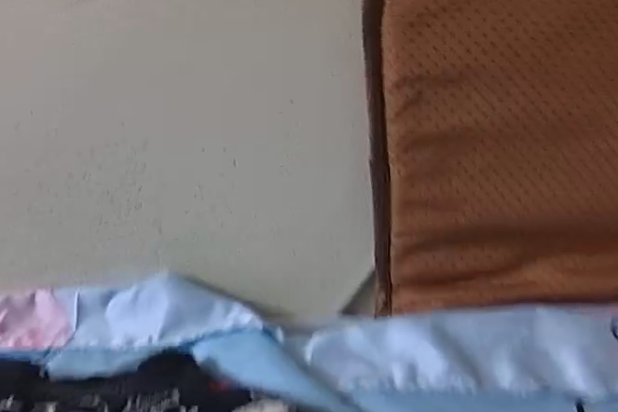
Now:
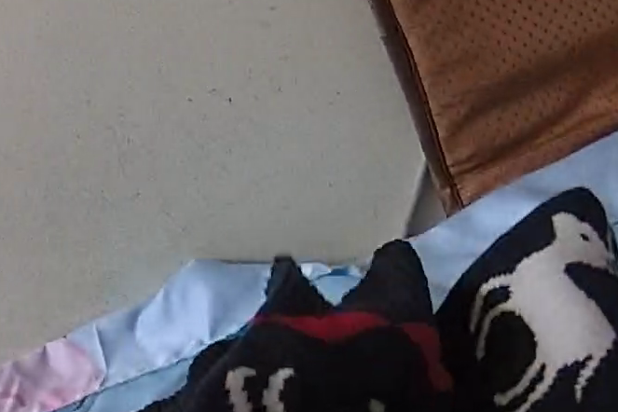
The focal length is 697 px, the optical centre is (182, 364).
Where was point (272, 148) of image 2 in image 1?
[256, 210]
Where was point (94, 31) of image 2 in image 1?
[143, 70]
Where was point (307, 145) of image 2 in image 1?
[284, 218]
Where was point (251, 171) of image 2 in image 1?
[234, 221]
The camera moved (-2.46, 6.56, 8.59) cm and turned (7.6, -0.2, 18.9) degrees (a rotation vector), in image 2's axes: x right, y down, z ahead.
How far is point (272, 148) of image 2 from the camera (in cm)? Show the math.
Match in image 1: (256, 210)
Lens distortion: too large to triangulate
Estimated depth ≈ 36.1 cm
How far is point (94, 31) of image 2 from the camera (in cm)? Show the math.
Match in image 1: (143, 70)
Lens distortion: too large to triangulate
Estimated depth ≈ 33.4 cm
